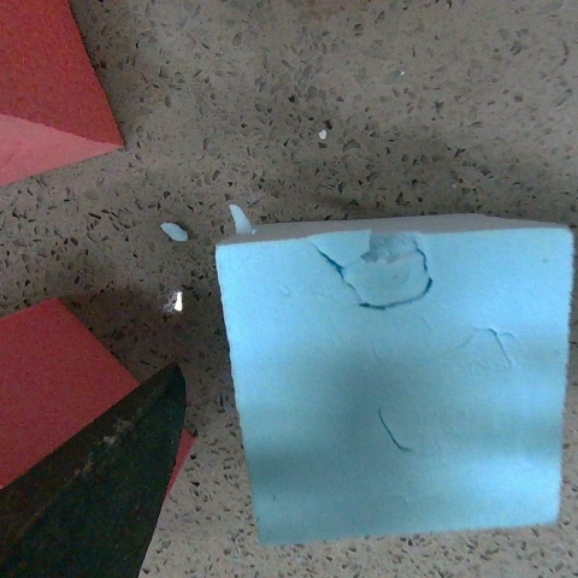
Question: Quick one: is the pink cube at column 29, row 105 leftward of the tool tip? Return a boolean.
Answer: True

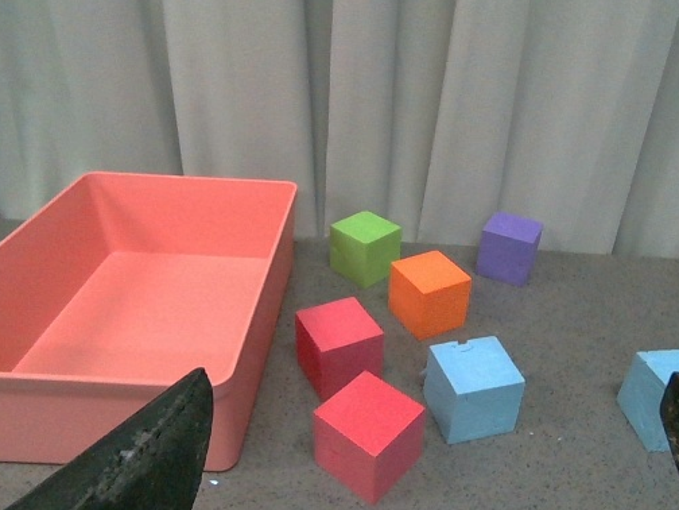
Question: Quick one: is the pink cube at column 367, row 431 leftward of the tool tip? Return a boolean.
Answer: True

